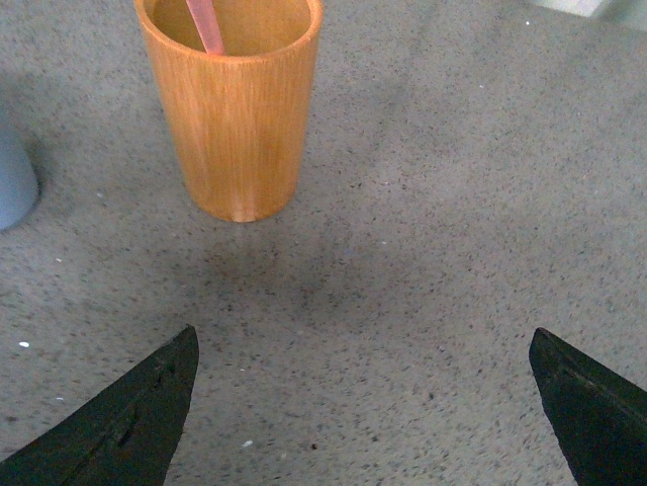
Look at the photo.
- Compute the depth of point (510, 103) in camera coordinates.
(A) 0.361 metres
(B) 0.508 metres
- A
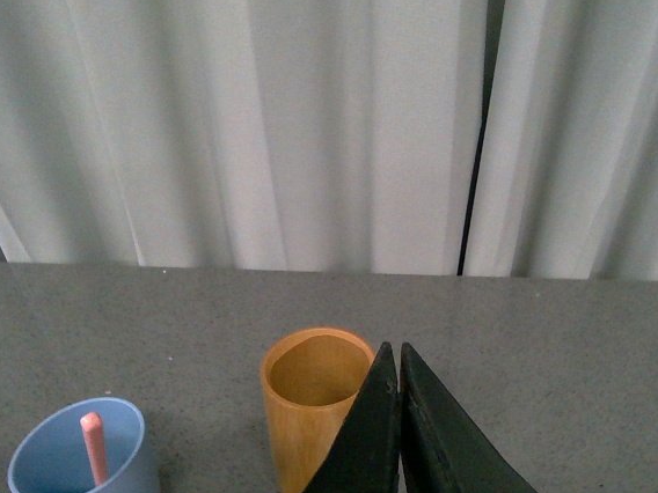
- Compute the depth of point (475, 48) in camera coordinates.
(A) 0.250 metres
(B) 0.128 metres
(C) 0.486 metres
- C
